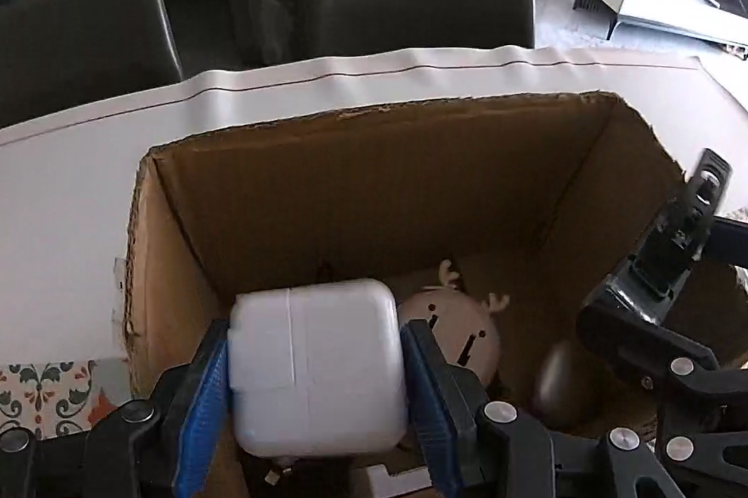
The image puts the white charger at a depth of 9.8cm.
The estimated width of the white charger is 4.2cm.
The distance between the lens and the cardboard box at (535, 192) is 24.3cm.
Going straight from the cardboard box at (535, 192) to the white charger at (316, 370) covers 20.4cm.
